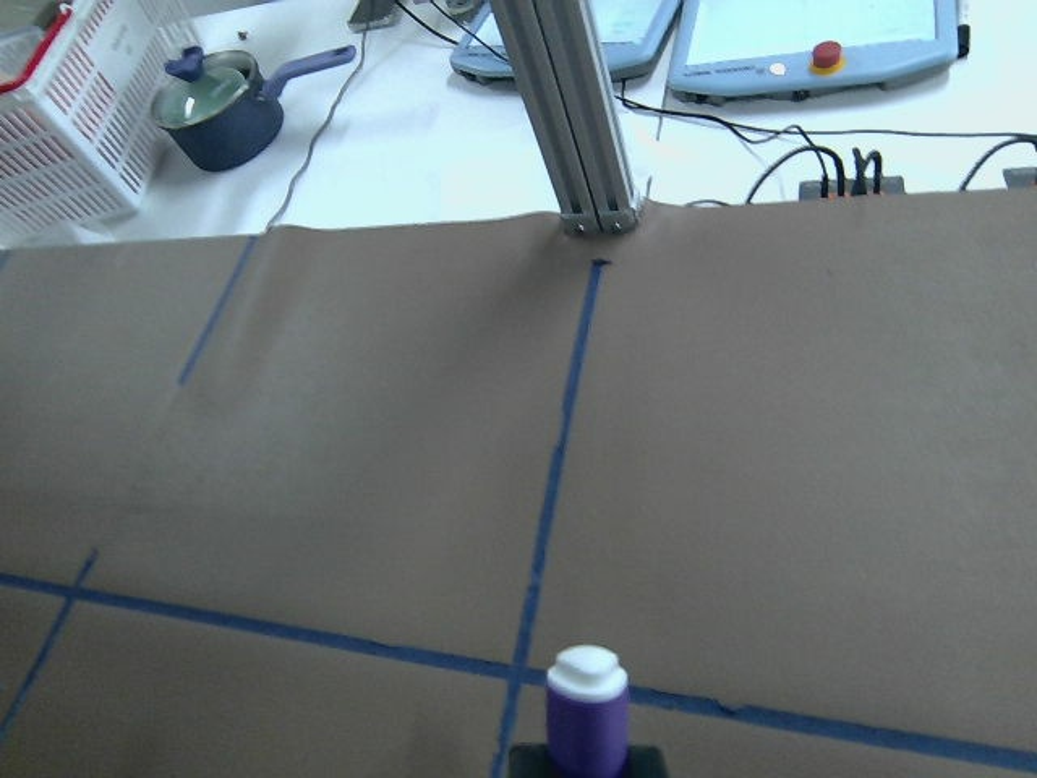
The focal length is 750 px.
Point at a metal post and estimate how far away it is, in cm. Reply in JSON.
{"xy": [566, 115], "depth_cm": 56.2}
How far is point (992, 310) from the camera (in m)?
0.513
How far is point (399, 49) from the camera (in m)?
1.151
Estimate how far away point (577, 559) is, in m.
0.505
